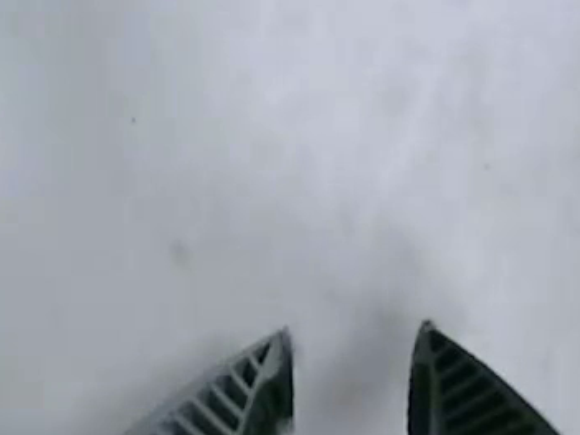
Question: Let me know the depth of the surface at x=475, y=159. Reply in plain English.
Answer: Measured from the camera, the surface at x=475, y=159 is 15.4cm away.

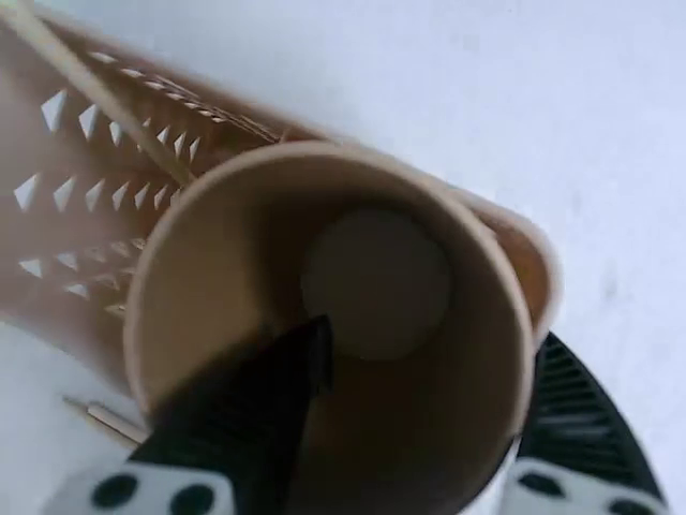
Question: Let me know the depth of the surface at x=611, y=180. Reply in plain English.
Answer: Measured from the camera, the surface at x=611, y=180 is 26.0cm away.

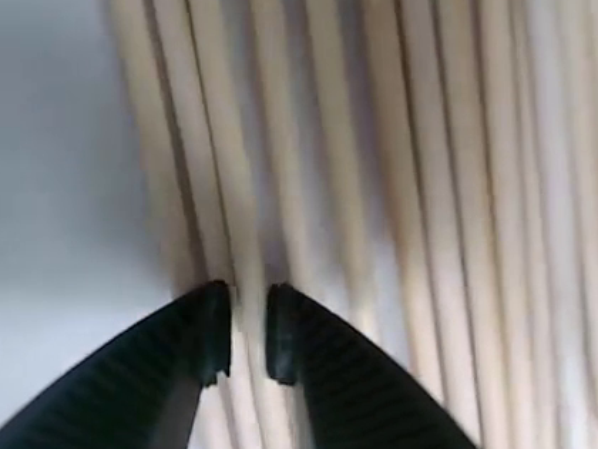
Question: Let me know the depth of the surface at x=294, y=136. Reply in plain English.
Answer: Measured from the camera, the surface at x=294, y=136 is 13.5cm away.

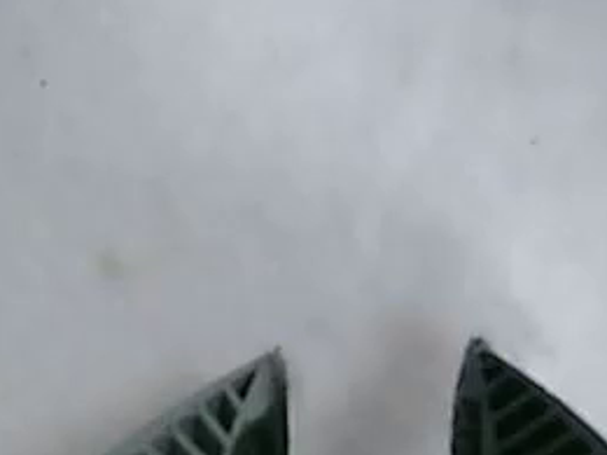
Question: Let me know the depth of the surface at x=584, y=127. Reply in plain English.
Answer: Measured from the camera, the surface at x=584, y=127 is 13.9cm away.

